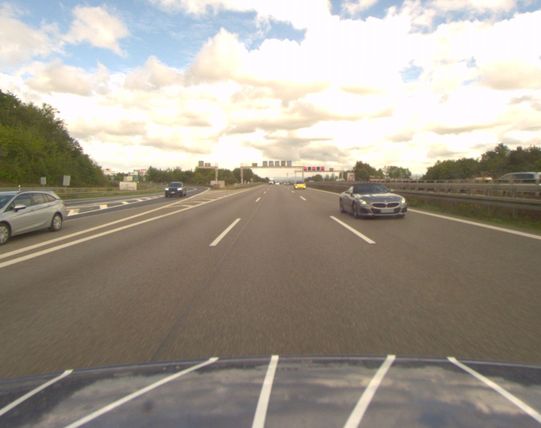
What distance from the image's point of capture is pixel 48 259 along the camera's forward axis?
26.6 feet

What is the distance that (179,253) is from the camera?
8418mm

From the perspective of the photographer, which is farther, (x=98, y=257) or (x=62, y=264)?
(x=98, y=257)

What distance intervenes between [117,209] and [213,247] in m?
16.4

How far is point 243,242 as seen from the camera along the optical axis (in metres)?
9.22

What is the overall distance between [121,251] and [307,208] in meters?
12.2

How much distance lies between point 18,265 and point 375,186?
2391cm

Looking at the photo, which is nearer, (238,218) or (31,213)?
(31,213)

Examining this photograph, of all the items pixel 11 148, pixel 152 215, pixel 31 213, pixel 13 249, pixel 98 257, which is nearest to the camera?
pixel 98 257

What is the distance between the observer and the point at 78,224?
15.2m

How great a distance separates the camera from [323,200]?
2575 cm

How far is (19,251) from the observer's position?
9.22 metres

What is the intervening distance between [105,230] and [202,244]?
5323 mm

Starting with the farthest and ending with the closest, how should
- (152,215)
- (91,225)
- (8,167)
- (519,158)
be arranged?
(519,158), (8,167), (152,215), (91,225)

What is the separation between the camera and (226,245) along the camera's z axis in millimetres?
8974

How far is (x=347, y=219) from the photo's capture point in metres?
13.5

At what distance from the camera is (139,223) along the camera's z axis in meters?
14.7

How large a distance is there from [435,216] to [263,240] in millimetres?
7919

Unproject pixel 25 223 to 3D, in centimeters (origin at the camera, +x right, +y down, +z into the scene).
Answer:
(-719, 24, 1029)

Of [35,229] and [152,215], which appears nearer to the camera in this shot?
[35,229]

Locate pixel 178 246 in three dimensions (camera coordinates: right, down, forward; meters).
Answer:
(-2.37, 0.82, 9.12)

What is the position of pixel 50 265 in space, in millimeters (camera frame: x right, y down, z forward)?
(-4612, 1063, 7458)

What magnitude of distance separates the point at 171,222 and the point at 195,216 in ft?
6.70
